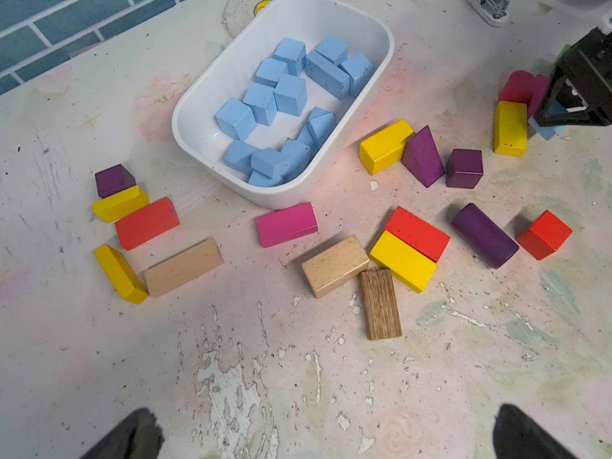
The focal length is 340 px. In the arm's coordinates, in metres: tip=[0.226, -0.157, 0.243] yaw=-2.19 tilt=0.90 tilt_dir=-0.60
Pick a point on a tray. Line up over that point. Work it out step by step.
Tray: at (184, 120)
Spot straight below the gripper: (332, 392)
Offset right in the picture ~ -0.150 m
Offset up in the picture ~ 0.243 m
Picture right, in the arm's axes = (cos(yaw), sin(yaw)) = (cos(-2.19), sin(-2.19)) = (-0.580, -0.814)
Picture up, in the arm's axes = (-sin(yaw), cos(yaw)) = (0.814, -0.580)
Move = offset right * picture right + offset up * picture up = -0.150 * (-0.580, -0.814) + 0.243 * (0.814, -0.580) = (0.285, -0.019) m
Target = tip + move = (0.226, -0.157) + (0.285, -0.019) = (0.511, -0.176) m
Length of the move = sqrt(0.285**2 + (-0.019)**2) = 0.286 m
Lined up to begin with (within 0.02 m)? 0.286 >= 0.02, so no
